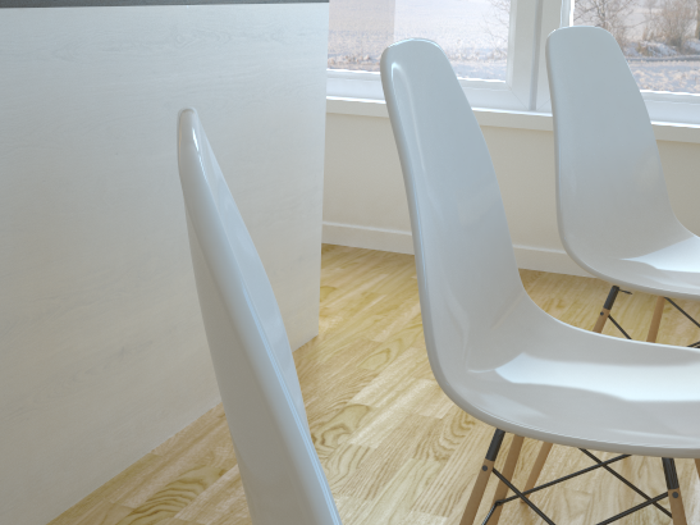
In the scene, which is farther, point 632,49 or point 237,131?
point 632,49

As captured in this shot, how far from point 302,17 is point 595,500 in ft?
4.42

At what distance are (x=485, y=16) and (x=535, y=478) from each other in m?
2.15

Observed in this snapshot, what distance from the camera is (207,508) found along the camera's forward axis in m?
2.13

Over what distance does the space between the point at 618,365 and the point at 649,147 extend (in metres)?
0.84

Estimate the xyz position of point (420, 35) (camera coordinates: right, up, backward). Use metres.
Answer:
(0.25, 0.82, -4.02)

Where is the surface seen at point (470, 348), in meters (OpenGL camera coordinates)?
(0.16, -0.11, -1.52)

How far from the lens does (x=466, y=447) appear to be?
2.45 metres

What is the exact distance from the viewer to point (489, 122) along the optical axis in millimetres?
3857

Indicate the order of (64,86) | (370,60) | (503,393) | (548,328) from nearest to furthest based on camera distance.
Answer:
1. (503,393)
2. (548,328)
3. (64,86)
4. (370,60)

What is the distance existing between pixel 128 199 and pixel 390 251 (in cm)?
206

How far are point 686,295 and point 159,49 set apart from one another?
1084 millimetres

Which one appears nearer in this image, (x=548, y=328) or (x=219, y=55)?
(x=548, y=328)

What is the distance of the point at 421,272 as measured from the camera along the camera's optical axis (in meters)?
1.33

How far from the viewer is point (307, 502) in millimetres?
487

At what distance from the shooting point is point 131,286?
7.25 ft

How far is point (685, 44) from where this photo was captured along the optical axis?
370 cm

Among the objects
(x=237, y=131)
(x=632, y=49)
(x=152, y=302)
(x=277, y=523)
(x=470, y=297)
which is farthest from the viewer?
(x=632, y=49)

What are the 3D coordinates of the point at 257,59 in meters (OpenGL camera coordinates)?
(-0.21, 0.47, -2.60)

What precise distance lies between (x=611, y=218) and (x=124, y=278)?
95 cm

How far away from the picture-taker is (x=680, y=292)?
6.31 feet

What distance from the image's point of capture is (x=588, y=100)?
2.20 metres

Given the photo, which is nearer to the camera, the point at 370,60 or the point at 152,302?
the point at 152,302
